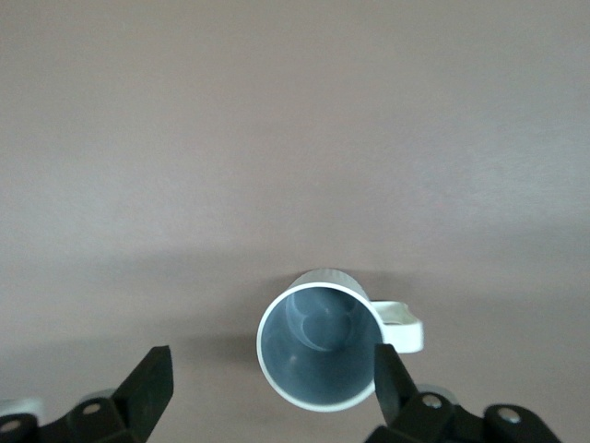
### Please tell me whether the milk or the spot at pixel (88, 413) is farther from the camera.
I can't tell, because I don't see any milk.

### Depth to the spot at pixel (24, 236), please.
Approx. 33.6 centimeters.

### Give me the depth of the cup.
Approx. 28.9 centimeters.

